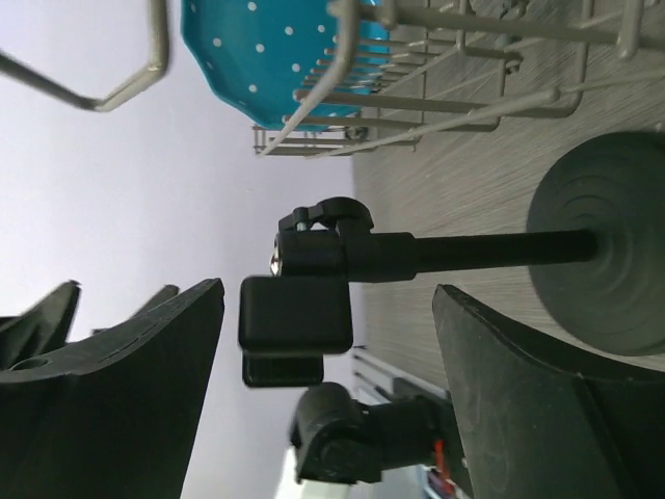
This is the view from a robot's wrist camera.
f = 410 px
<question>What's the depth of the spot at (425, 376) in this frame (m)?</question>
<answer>Roughly 0.450 meters.</answer>
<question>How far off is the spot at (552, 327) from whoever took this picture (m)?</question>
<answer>Roughly 0.259 meters.</answer>
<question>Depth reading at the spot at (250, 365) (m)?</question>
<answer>Roughly 0.164 meters.</answer>
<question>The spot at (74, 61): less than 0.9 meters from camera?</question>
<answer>Yes.</answer>
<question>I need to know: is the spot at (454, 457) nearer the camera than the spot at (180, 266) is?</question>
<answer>Yes.</answer>
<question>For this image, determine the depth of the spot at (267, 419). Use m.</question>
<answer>Roughly 0.695 meters.</answer>
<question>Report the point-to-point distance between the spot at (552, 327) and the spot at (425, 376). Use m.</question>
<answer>Roughly 0.215 meters.</answer>
